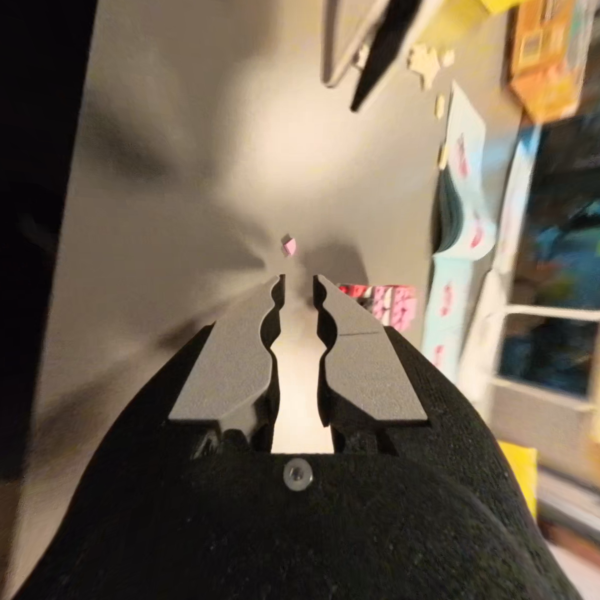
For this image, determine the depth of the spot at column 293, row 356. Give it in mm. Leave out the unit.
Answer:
181
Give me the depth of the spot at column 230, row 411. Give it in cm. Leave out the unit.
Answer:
6.6
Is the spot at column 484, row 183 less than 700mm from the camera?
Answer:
yes
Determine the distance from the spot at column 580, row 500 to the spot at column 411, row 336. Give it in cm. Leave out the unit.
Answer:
431.9
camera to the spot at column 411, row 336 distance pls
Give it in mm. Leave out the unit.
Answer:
295
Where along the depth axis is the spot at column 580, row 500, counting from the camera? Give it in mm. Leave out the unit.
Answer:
2709
